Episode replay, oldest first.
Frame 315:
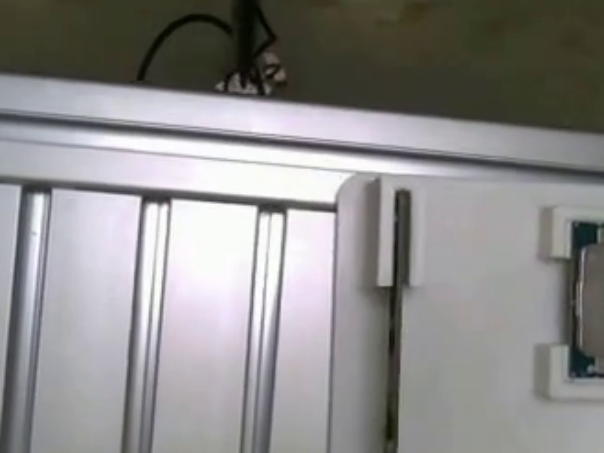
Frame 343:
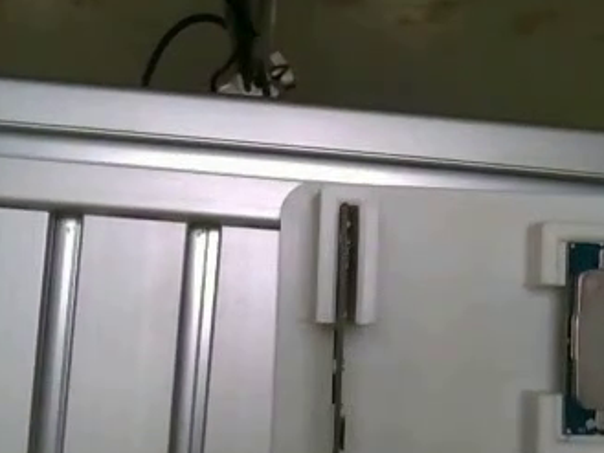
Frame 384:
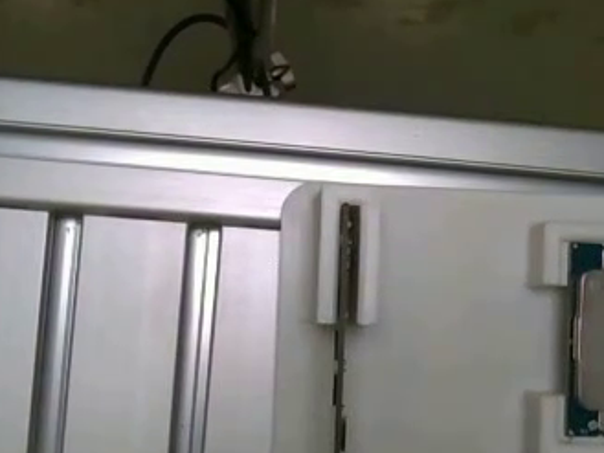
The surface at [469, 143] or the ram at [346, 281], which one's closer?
the ram at [346, 281]
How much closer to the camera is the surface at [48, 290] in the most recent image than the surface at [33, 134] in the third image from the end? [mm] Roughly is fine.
42 mm
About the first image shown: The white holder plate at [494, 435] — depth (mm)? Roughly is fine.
239 mm
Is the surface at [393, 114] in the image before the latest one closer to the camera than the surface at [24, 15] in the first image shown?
yes
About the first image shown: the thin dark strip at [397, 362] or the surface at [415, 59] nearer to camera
the thin dark strip at [397, 362]
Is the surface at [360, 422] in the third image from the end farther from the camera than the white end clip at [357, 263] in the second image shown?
yes
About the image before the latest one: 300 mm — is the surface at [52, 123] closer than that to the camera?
yes
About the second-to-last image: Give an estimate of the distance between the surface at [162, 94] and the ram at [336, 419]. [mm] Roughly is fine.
106 mm
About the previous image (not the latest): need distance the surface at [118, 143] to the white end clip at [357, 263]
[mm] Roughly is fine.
82 mm
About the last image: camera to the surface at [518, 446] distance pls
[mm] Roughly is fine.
196 mm
